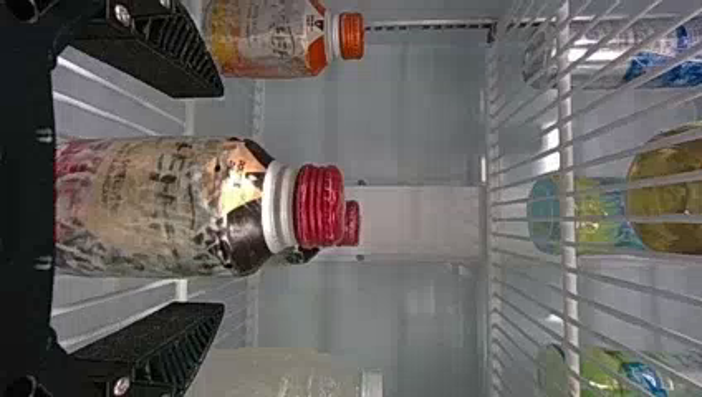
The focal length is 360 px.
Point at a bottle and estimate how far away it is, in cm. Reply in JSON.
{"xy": [181, 207], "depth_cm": 14.0}
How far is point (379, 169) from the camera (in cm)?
45.2
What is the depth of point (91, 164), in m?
0.147
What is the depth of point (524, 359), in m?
0.335
